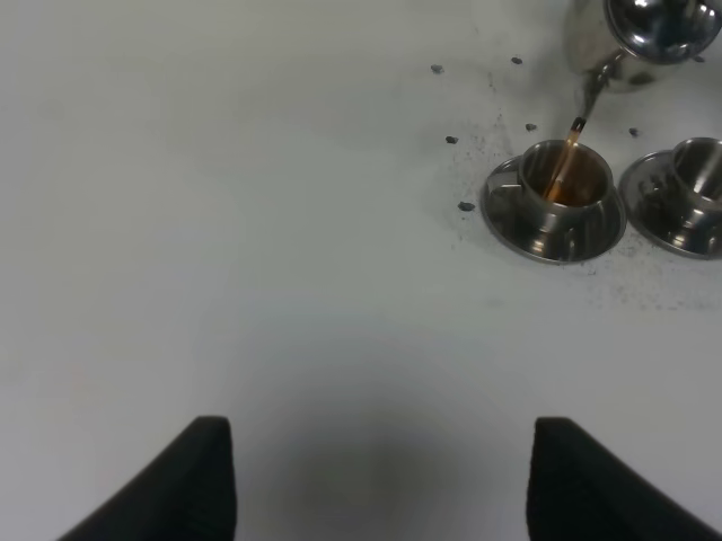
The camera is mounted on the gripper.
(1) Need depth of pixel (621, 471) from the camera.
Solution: 10.0 cm, roughly.
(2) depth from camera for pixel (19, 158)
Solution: Estimated at 46.5 cm.
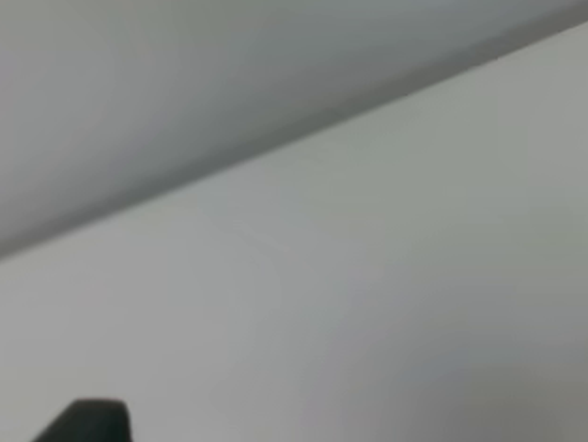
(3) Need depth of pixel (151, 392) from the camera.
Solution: 61.1 cm, roughly.
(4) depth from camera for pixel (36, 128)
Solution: Estimated at 63.4 cm.
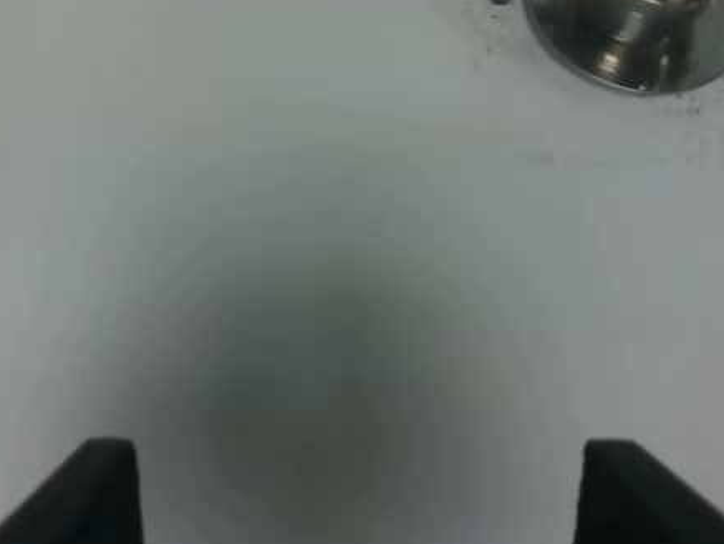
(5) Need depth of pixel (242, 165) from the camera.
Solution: 37.5 cm, roughly.
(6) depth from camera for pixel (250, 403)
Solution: Estimated at 33.7 cm.
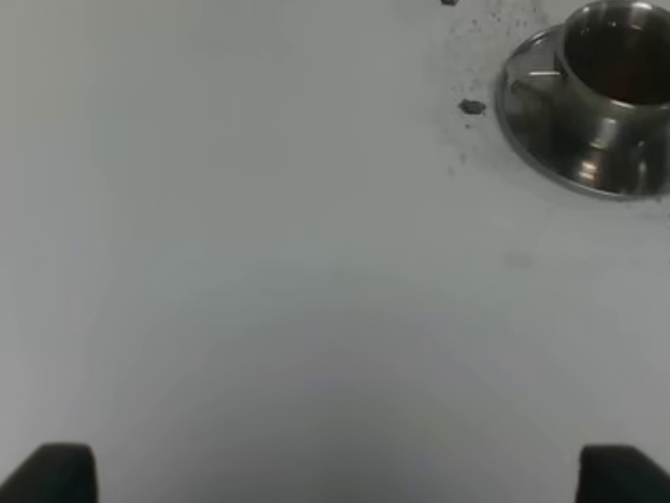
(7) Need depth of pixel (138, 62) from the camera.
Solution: 46.2 cm, roughly.
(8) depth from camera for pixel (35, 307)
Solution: Estimated at 39.0 cm.
